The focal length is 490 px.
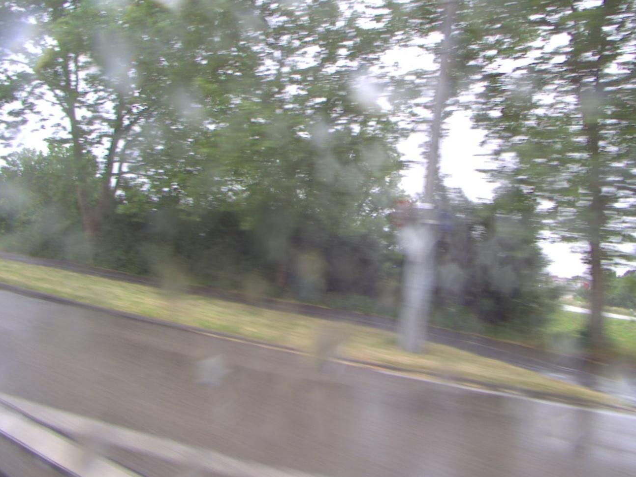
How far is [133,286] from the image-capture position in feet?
56.7

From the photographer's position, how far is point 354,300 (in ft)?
58.1

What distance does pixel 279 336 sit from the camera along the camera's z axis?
1004 centimetres

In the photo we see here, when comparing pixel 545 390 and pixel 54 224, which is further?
pixel 54 224

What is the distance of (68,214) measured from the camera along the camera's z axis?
27.4m

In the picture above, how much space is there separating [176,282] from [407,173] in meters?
12.0

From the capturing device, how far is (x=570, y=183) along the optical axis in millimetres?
10179

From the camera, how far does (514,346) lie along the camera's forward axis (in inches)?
534

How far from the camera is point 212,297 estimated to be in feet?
56.5

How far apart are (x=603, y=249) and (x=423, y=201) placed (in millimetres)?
6713

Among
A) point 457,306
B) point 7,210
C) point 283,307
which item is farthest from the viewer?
point 7,210

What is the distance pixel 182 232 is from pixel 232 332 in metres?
13.3

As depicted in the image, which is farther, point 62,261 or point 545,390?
point 62,261

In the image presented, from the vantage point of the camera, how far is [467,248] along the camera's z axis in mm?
19012

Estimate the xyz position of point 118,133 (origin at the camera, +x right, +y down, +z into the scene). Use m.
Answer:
(-9.85, -4.99, 25.39)

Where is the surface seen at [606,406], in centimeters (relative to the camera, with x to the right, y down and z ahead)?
(507, 284, 801)

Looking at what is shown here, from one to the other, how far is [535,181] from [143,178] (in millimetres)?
16403

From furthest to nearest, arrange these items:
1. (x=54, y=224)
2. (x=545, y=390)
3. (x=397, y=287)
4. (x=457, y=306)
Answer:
(x=54, y=224) → (x=397, y=287) → (x=457, y=306) → (x=545, y=390)

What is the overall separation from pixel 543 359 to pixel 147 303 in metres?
10.3

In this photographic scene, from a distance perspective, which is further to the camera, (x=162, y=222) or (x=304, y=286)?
(x=162, y=222)

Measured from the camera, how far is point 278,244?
766 inches

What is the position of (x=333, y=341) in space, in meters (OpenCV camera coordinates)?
(0.33, 2.12, 10.25)

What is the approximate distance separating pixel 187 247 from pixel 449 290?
11.4 meters
